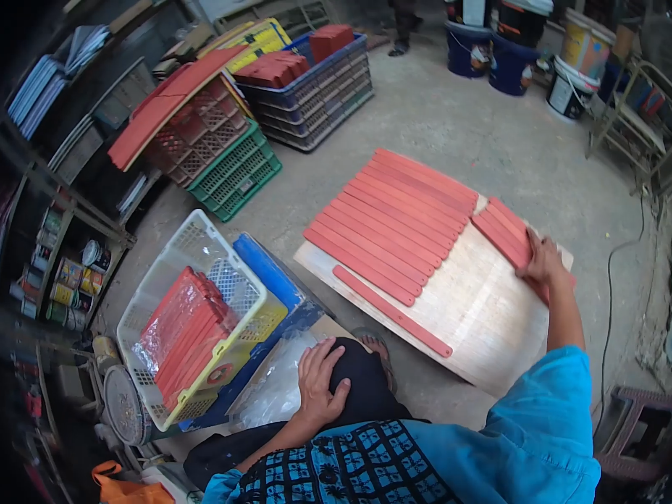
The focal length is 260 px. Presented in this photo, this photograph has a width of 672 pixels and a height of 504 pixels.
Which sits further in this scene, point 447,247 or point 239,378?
point 239,378

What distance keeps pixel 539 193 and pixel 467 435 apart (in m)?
1.068

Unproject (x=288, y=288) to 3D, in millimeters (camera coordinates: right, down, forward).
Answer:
(-117, 90, 628)

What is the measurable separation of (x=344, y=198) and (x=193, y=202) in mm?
1229

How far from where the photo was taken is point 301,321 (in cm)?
67.7

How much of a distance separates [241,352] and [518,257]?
667 mm

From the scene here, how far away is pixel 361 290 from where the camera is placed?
1.783ft

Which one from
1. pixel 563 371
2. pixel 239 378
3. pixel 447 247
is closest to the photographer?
pixel 563 371

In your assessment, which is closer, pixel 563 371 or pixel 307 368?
pixel 563 371

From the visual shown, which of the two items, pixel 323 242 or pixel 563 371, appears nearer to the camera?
pixel 563 371

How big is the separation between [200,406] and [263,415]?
0.201 metres

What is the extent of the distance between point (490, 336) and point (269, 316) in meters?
0.503

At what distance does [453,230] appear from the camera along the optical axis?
536 mm

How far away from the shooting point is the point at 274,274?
65.4 centimetres

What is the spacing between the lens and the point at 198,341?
51.4cm

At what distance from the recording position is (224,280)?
0.683m

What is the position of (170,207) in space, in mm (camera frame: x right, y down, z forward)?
(-1030, -276, 1337)

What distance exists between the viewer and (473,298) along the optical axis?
486mm

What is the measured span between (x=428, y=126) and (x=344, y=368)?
3.804ft

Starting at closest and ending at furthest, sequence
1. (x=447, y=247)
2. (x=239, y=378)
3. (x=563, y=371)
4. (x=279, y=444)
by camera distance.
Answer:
(x=563, y=371)
(x=279, y=444)
(x=447, y=247)
(x=239, y=378)

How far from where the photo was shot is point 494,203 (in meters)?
0.542

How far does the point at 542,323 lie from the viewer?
42.3 cm

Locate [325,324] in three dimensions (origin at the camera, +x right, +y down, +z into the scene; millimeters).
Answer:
(-34, 210, 733)
